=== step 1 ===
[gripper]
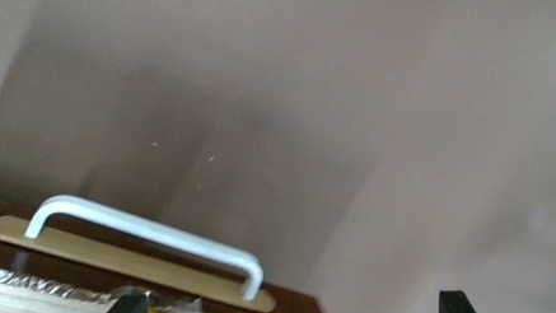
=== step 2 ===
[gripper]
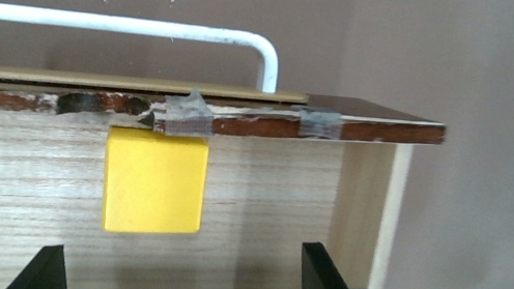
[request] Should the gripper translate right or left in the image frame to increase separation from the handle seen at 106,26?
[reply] right
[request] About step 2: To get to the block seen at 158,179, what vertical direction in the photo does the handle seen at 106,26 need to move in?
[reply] down
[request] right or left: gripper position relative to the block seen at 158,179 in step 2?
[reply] right
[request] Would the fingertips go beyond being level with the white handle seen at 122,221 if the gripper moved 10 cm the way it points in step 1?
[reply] no
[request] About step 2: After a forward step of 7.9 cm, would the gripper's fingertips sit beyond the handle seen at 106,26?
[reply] yes
